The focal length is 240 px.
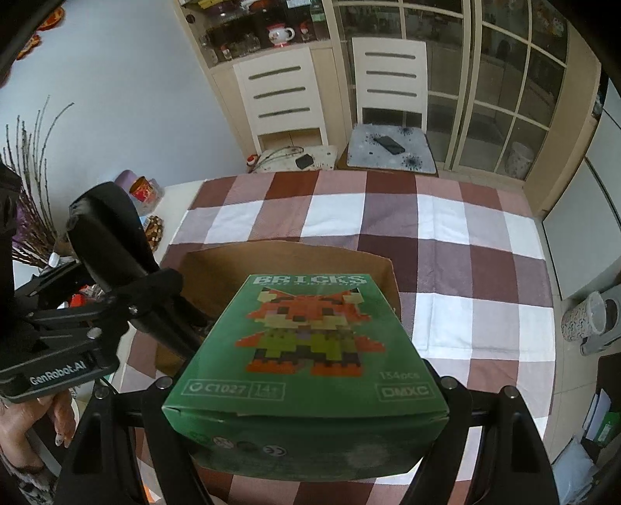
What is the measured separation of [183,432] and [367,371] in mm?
66

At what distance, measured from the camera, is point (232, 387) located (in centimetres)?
6.4

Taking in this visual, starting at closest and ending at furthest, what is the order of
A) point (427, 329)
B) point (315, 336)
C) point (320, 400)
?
1. point (320, 400)
2. point (315, 336)
3. point (427, 329)

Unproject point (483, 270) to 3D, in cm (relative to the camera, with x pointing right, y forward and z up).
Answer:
(34.0, 37.5, -1.9)

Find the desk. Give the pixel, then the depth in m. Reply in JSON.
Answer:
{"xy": [427, 218], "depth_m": 0.418}

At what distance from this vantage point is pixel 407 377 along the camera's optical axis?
2.66 inches

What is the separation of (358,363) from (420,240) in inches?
14.95

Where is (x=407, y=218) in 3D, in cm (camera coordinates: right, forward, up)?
(18.4, 41.8, 7.8)

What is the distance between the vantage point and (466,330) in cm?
32.8

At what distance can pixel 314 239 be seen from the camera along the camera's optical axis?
40.2cm

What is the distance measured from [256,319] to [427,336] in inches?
12.91

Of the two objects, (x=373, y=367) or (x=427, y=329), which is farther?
(x=427, y=329)

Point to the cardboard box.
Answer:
(217,271)

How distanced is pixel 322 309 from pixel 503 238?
1.711 feet

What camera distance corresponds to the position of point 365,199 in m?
0.43

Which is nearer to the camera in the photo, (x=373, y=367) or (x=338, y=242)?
(x=373, y=367)

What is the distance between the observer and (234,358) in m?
0.08

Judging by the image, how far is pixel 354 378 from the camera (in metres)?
0.07

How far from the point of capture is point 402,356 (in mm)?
78
